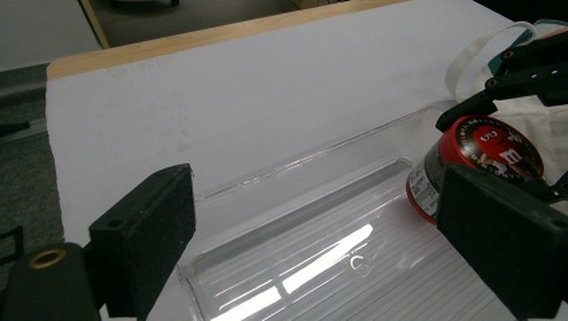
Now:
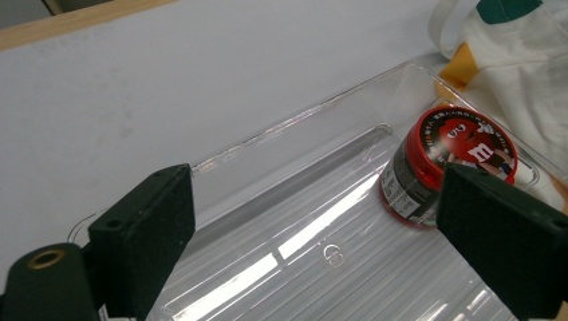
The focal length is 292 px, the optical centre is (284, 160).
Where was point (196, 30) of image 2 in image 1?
[243, 66]
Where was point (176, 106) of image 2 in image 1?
[225, 129]
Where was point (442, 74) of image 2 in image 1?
hidden
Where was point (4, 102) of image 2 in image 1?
[83, 114]
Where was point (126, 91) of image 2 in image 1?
[183, 113]
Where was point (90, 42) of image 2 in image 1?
[154, 70]
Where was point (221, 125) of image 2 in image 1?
[263, 148]
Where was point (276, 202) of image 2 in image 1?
[310, 217]
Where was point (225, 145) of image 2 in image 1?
[266, 165]
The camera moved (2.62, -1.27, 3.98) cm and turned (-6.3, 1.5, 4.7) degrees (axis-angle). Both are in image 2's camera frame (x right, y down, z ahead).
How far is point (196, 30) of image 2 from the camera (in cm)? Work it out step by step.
In image 1: (243, 66)
Lens distortion: small
Corrected for the turn = (243, 66) rotated by (6.3, -1.5, -4.7) degrees = (224, 33)
Disparity in x = 224 - 196 = 28 px
Pixels from centre = 224 - 284 = -60 px
Depth = (focal length * move right - pixels from centre * move ahead) / disparity = (292 * 2.62 - (-60) * 3.98) / 28 = (765.04 - (-238.8)) / 28 = 1003.84 / 28 = 35.9 cm
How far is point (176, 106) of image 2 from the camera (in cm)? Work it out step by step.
In image 1: (225, 129)
Lens distortion: small
Corrected for the turn = (225, 129) rotated by (6.3, -1.5, -4.7) degrees = (212, 101)
Disparity in x = 212 - 176 = 36 px
Pixels from centre = 212 - 284 = -72 px
Depth = (focal length * move right - pixels from centre * move ahead) / disparity = (292 * 2.62 - (-72) * 3.98) / 36 = (765.04 - (-286.56)) / 36 = 1051.6 / 36 = 29.2 cm
